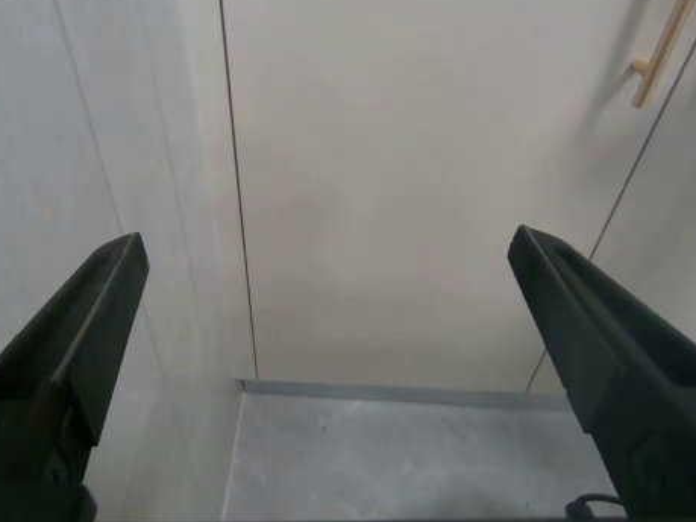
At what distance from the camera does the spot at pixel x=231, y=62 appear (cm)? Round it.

44

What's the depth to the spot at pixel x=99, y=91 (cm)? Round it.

25

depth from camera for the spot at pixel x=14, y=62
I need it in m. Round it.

0.18

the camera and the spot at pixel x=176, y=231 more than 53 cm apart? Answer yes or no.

no

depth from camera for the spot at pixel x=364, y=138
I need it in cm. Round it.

49

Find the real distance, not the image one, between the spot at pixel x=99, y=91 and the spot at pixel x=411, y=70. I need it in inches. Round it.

11

